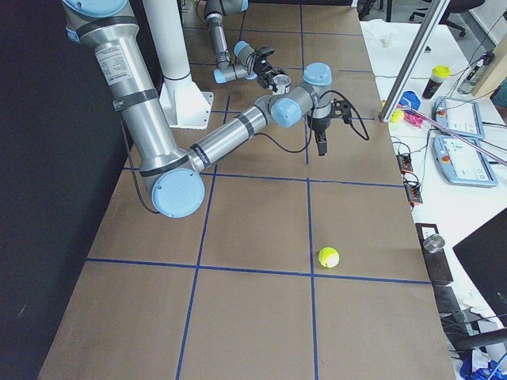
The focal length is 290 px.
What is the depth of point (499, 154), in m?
1.437
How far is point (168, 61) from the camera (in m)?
1.209
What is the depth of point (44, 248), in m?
0.949
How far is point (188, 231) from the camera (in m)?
1.098
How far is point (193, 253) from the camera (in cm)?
104.9
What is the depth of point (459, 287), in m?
1.078
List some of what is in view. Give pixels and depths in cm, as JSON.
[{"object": "blue cloth", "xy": [408, 98], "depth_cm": 167.3}, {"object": "reacher grabber stick", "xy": [504, 161], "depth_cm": 137.9}, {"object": "orange black circuit board", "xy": [414, 195], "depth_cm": 127.6}, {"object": "aluminium frame post", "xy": [434, 15], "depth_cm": 102.5}, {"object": "small metal cup", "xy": [433, 243], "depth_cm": 108.1}]
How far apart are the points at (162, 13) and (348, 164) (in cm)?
94.2
